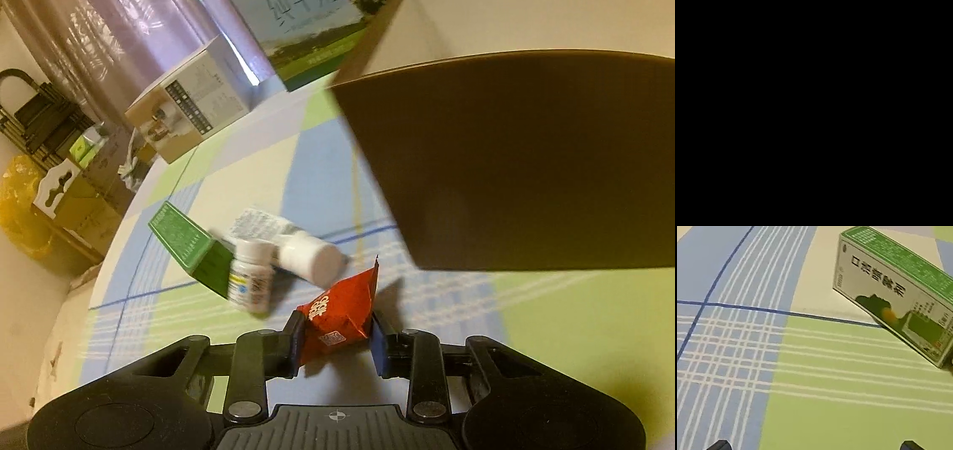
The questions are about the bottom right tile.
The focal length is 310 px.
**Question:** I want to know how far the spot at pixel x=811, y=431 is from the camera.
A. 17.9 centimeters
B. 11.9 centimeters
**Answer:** A. 17.9 centimeters

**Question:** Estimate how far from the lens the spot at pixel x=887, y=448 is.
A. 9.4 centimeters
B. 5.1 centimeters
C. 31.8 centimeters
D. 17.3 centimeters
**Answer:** D. 17.3 centimeters

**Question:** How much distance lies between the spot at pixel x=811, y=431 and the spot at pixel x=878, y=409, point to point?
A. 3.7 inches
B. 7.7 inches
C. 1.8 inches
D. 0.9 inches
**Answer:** C. 1.8 inches

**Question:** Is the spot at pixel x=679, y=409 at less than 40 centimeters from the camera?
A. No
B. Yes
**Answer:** B. Yes

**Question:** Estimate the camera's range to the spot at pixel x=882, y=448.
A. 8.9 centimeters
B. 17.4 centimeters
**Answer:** B. 17.4 centimeters

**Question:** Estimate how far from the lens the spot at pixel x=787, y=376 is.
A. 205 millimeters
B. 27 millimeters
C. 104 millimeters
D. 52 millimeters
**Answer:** A. 205 millimeters

